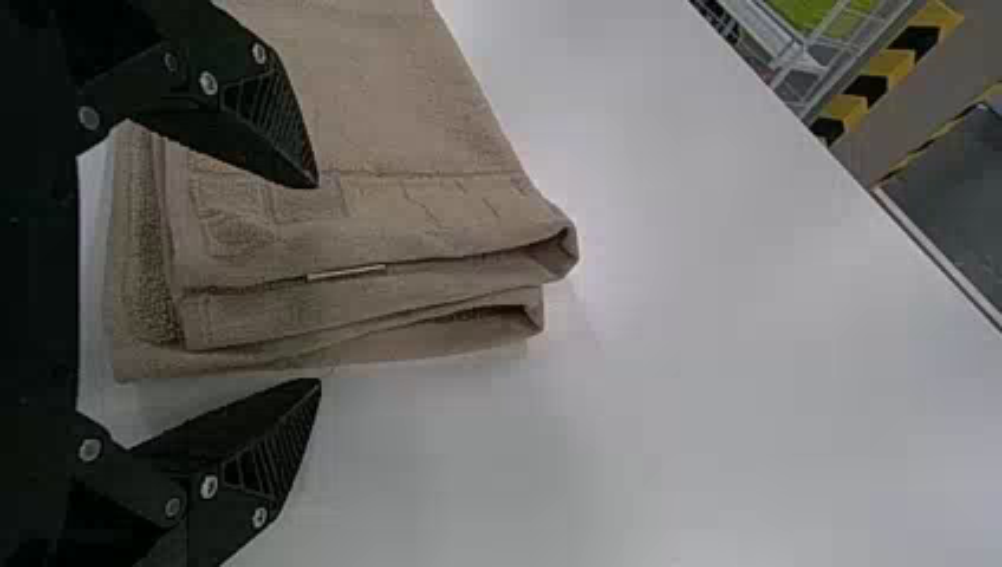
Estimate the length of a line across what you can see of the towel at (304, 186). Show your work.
Real size ~ 17.9 cm
Opposite edges: (113, 192), (529, 180)
Size in the image = sqrt((529 - 113)**2 + (192 - 180)**2) = 416 px
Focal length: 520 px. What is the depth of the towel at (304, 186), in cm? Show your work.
Depth = focal length * real size / size in the image = 520 * 17.9 / 416 = 22.4 cm
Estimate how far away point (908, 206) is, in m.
2.821
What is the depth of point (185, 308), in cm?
17.5
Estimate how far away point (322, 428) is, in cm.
17.8
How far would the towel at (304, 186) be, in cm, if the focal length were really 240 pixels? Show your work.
Depth = focal length * real size / size in the image = 240 * 17.9 / 416 = 10.3 cm
